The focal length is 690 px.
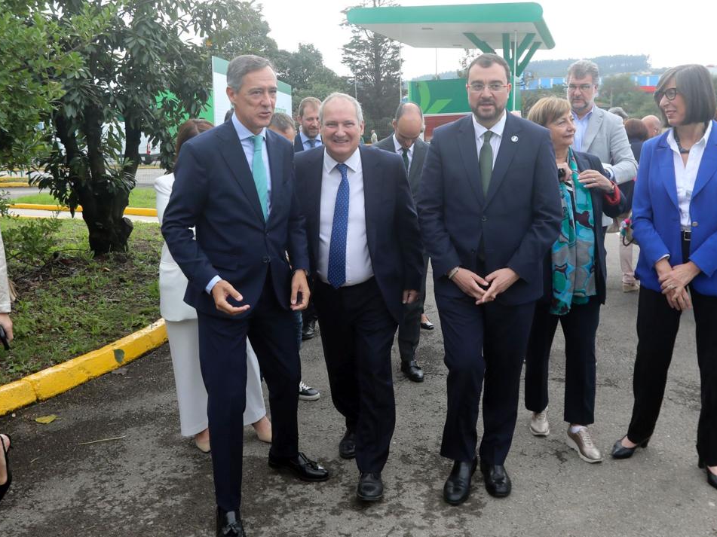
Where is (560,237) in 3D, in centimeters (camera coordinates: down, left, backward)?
(-17, -111, -376)

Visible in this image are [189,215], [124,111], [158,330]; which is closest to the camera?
[189,215]

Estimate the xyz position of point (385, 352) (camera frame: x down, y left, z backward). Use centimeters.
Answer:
(43, -14, -358)

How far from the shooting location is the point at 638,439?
3.84m

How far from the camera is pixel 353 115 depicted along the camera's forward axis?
11.4 feet

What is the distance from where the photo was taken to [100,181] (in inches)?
316

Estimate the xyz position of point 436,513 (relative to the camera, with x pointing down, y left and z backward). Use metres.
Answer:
(1.17, -0.37, -3.31)

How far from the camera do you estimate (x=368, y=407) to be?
3.54 meters

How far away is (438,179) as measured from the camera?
11.6 feet

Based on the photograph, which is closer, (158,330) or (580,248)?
(580,248)

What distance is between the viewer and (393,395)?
11.7ft

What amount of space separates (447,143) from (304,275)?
99 centimetres

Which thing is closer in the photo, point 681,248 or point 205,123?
point 681,248

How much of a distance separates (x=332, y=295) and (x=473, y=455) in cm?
110

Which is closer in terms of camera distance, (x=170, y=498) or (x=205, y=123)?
(x=170, y=498)

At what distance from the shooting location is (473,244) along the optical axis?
3438 millimetres

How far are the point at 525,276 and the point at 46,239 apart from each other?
6088mm

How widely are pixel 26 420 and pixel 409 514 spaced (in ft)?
8.93

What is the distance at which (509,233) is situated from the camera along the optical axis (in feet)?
11.2

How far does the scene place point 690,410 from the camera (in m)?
4.46

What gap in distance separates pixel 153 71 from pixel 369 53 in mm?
47141

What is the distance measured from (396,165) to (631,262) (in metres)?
5.32

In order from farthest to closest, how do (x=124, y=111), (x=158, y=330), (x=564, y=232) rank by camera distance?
(x=124, y=111), (x=158, y=330), (x=564, y=232)
